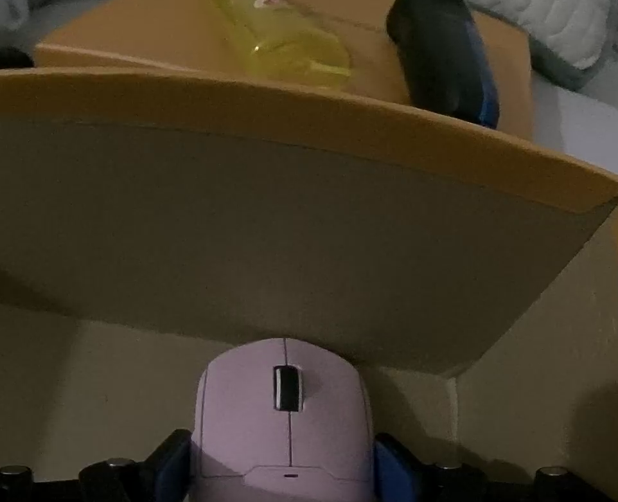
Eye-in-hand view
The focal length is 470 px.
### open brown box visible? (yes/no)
Yes.

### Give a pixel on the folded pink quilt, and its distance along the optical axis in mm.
I can't spot any folded pink quilt.

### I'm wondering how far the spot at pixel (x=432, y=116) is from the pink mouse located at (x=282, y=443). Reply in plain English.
distance from the pink mouse located at (x=282, y=443) to the spot at pixel (x=432, y=116) is roughly 81 mm

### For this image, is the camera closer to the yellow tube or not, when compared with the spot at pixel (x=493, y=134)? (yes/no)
No.

